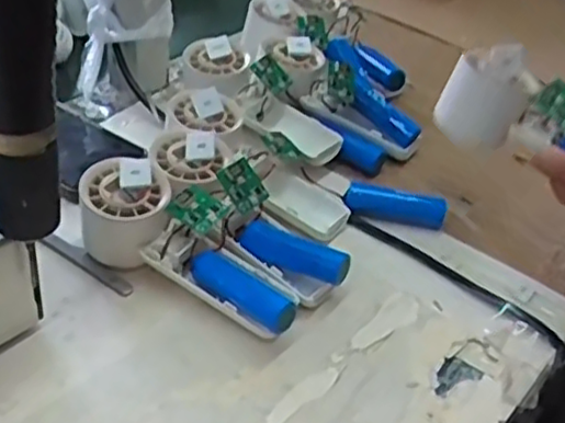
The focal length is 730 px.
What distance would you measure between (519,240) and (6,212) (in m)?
0.377

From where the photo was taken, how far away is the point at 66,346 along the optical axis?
1.415 ft

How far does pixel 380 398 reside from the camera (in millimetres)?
425

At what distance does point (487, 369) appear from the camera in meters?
0.450

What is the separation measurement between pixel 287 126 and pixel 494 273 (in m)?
0.209

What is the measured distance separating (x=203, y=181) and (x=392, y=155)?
7.56 inches

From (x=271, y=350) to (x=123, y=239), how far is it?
11.7cm

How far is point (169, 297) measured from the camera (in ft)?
1.531

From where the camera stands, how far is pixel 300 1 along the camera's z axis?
742 millimetres

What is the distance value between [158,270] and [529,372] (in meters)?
0.236

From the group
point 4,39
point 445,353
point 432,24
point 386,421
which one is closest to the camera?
point 4,39

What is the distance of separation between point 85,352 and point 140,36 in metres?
0.297

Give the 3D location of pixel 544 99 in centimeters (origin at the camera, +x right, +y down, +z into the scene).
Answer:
(18.0, -7.7, 51.3)

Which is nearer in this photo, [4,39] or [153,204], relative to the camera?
[4,39]

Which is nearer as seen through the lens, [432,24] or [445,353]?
[445,353]

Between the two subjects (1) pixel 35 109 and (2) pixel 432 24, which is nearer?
(1) pixel 35 109

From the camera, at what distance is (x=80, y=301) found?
458 mm

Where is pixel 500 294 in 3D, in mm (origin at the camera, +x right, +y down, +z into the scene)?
(147, 56, 504)

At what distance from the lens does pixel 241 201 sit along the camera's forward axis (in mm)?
481

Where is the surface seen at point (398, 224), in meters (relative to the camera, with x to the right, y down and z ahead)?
(0.086, 0.009, 0.549)

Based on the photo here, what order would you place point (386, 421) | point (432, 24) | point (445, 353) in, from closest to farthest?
1. point (386, 421)
2. point (445, 353)
3. point (432, 24)

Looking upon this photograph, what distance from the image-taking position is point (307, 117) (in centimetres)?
60.4

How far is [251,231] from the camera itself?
500mm
